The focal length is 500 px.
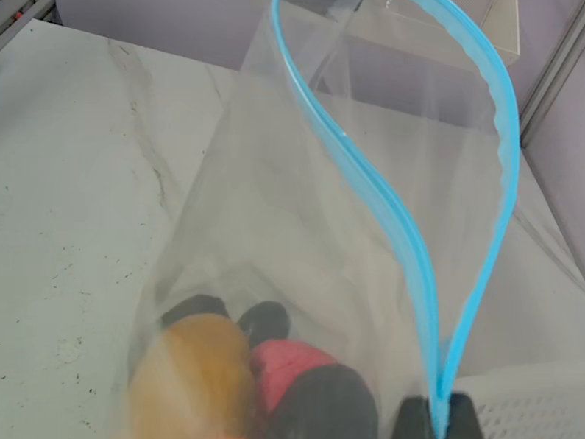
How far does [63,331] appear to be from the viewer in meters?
0.436

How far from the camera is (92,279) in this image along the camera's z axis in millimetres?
467

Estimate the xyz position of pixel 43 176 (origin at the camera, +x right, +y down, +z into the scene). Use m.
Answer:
(-0.215, -0.043, 0.529)

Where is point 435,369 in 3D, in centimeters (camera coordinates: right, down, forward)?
(2.0, 1.9, 6.8)

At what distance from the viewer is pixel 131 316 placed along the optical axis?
452mm

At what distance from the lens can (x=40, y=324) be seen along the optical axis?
43.6 cm

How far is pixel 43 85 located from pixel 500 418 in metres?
0.555

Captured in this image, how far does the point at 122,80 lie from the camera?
2.132 feet

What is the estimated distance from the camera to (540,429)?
36.0cm

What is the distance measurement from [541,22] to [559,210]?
0.281 m

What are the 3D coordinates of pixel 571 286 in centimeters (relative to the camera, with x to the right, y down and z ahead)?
(34.7, 8.3, 57.5)

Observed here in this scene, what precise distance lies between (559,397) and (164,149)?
0.450 meters

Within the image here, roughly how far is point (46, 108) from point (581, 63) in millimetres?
711

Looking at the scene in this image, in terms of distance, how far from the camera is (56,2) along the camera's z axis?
0.739 m

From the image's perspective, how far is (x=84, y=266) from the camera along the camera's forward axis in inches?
18.67

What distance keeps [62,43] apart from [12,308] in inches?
13.87

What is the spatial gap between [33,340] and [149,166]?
0.191 metres

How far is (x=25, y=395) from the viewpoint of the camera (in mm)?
402
